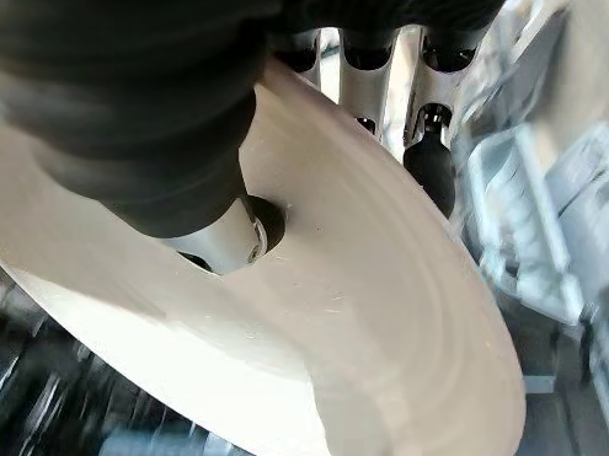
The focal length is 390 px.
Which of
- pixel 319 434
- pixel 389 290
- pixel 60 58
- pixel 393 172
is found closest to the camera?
pixel 60 58

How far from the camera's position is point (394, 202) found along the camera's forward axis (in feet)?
0.244

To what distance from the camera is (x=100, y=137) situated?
51mm

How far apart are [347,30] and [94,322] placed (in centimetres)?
18.9

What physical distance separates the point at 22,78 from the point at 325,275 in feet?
0.317

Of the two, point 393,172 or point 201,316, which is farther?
point 201,316

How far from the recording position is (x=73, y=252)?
18.0 centimetres

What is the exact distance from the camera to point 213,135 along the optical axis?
0.201ft

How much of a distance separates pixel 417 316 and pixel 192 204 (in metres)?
0.069

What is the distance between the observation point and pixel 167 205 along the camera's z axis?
0.066 metres

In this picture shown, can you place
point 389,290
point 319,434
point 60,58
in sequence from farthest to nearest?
1. point 319,434
2. point 389,290
3. point 60,58

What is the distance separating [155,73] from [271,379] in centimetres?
16.6

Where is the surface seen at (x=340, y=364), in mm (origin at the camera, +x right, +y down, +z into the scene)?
(14, 55, 156)

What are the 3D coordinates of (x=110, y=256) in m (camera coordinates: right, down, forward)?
(-0.091, 0.013, 0.181)

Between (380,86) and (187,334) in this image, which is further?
(187,334)

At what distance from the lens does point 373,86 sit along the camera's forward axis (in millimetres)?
110

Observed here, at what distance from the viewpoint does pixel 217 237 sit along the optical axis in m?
0.083

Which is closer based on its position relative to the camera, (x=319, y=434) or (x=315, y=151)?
(x=315, y=151)

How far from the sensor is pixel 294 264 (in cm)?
13.4

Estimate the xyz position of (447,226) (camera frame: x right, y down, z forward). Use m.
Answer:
(0.027, 0.000, 0.075)

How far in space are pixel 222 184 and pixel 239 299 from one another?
108 mm

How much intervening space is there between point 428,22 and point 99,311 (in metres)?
0.194

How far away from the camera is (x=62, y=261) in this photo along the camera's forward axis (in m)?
0.181
